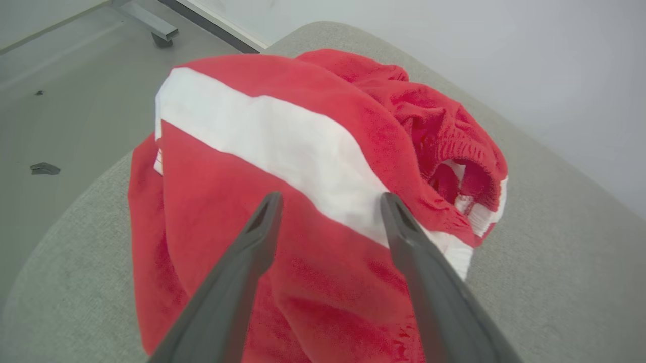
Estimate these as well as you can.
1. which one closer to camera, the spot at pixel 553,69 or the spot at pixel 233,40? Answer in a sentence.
The spot at pixel 553,69 is in front.
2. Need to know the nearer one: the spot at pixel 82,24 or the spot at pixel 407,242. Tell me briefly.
Closer: the spot at pixel 407,242
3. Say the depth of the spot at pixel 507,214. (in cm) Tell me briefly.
Looks like 23.4 cm.
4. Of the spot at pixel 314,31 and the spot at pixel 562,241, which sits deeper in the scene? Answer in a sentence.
That would be the spot at pixel 314,31.
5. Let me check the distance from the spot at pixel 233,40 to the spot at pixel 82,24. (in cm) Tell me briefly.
Somewhere around 44.1 cm.
